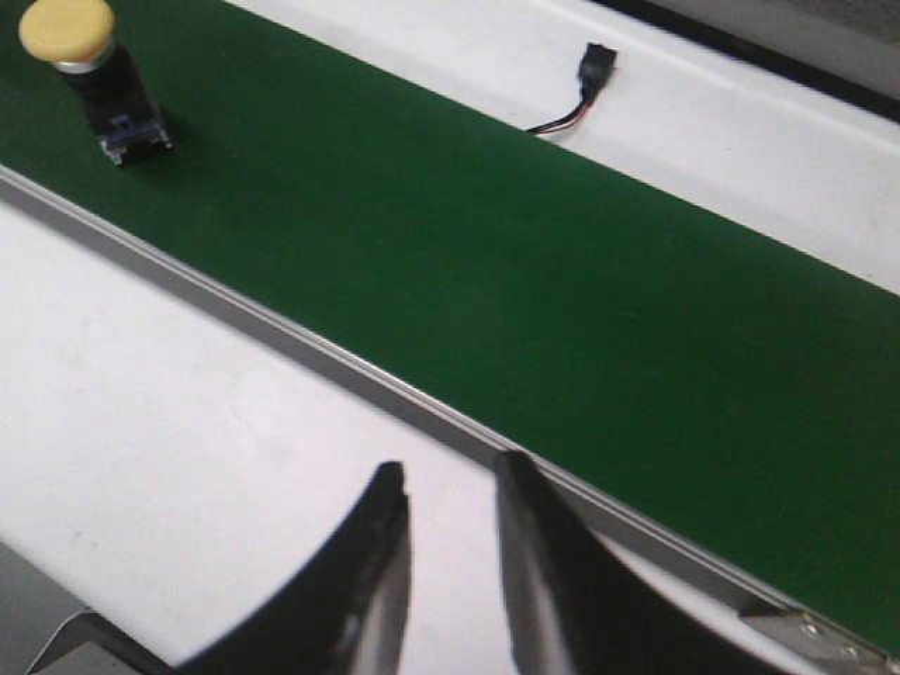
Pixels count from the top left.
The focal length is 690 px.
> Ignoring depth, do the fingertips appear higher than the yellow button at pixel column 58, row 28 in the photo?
No.
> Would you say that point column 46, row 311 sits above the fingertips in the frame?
Yes.
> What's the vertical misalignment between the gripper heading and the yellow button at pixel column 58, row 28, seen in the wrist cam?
8.3 centimetres up.
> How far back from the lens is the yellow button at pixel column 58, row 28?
25.9 centimetres.
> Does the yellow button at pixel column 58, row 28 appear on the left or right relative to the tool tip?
Left.
